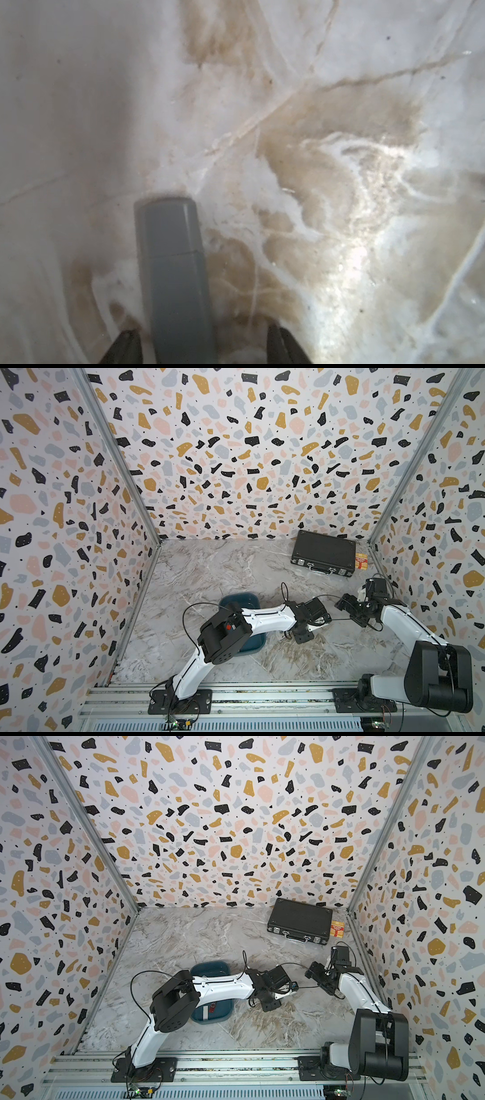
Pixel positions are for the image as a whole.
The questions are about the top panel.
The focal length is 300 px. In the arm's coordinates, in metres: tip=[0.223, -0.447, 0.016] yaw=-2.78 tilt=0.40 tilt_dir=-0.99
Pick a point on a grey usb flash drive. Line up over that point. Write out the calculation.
Grey usb flash drive: pixel (176, 289)
Going straight down, the gripper lands at: (207, 340)
Error right in the picture ~ -0.009 m
Error up in the picture ~ 0.018 m
Picture right, in the arm's axes = (cos(yaw), sin(yaw)) = (cos(-2.78), sin(-2.78)) = (-0.935, -0.354)
Picture up, in the arm's axes = (-sin(yaw), cos(yaw)) = (0.354, -0.935)
Move = error right * picture right + error up * picture up = -0.009 * (-0.935, -0.354) + 0.018 * (0.354, -0.935) = (0.015, -0.014) m
New position = tip + move = (0.223, -0.447) + (0.015, -0.014) = (0.238, -0.461) m
Length of the move = sqrt(0.015**2 + (-0.014)**2) = 0.021 m
Lined up before moving (within 0.02 m)? 0.021 >= 0.02, so no
